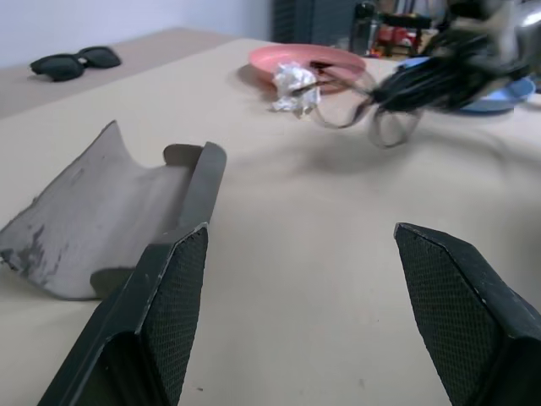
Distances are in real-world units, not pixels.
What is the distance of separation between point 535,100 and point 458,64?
353 millimetres

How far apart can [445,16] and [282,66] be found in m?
0.21

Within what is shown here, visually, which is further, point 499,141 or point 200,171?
point 499,141

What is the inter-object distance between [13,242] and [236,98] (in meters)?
0.34

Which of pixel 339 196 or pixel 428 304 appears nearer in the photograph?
pixel 428 304

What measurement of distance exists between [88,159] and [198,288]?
208 mm

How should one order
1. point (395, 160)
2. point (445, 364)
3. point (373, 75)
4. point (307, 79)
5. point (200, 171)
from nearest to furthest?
point (445, 364) < point (200, 171) < point (395, 160) < point (307, 79) < point (373, 75)

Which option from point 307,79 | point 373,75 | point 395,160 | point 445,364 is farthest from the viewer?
point 373,75

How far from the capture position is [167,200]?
273 millimetres

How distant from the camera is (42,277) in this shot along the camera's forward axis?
0.20m

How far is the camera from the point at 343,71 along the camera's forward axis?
1.823 feet

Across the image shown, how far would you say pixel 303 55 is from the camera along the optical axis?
0.61 m

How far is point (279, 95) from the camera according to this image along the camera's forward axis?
0.45 metres

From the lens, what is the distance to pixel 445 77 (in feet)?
0.89

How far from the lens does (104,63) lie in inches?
22.16

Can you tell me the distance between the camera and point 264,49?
22.94 inches

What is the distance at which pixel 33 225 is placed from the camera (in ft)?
0.65

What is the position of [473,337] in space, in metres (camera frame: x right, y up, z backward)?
(0.040, -0.026, -0.064)

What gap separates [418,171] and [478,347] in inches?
11.18

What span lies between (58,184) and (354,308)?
207mm

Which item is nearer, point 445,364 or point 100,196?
point 445,364

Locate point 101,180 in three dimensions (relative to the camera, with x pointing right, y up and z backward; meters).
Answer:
(-0.138, 0.019, -0.270)

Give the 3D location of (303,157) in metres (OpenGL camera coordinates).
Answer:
(0.033, 0.047, -0.335)
